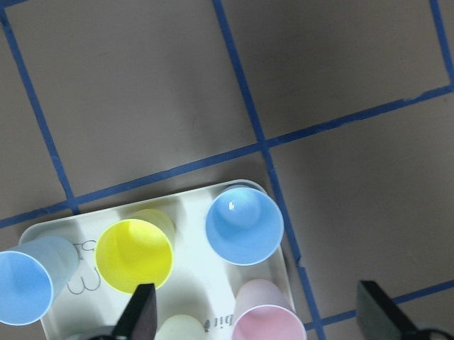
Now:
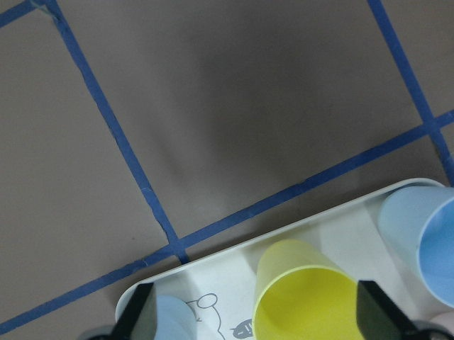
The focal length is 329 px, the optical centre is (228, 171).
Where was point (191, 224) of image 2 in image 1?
[85, 188]
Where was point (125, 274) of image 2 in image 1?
[32, 217]
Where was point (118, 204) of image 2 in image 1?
[32, 165]
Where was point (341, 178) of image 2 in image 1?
[196, 172]
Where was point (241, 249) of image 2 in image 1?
[117, 211]
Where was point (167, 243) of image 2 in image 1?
[65, 199]
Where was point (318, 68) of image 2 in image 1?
[189, 91]
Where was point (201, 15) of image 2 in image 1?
[111, 40]
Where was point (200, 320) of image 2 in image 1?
[82, 259]
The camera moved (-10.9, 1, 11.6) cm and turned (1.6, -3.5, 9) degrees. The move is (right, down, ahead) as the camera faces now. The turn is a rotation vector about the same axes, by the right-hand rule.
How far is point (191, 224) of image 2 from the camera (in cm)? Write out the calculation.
In image 1: (85, 188)
Lens distortion: small
Without the rotation = (85, 188) rotated by (-1.6, 3.5, -9) degrees = (113, 217)
Shift in x = 113 - 191 = -78 px
Pixels from centre = 113 - 228 = -115 px
Depth = (focal length × move right - pixels from centre × move ahead) / shift = (329 × (-10.9) - (-115) × 11.6) / (-78) = (-3586.1 - (-1334)) / (-78) = -2252.1 / (-78) = 28.9 cm
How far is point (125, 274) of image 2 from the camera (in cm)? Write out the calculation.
In image 1: (32, 217)
Lens distortion: small
Without the rotation = (32, 217) rotated by (-1.6, 3.5, -9) degrees = (67, 252)
Shift in x = 67 - 125 = -58 px
Pixels from centre = 67 - 228 = -161 px
Depth = (focal length × move right - pixels from centre × move ahead) / shift = (329 × (-10.9) - (-161) × 11.6) / (-58) = (-3586.1 - (-1867.6)) / (-58) = -1718.5 / (-58) = 29.6 cm
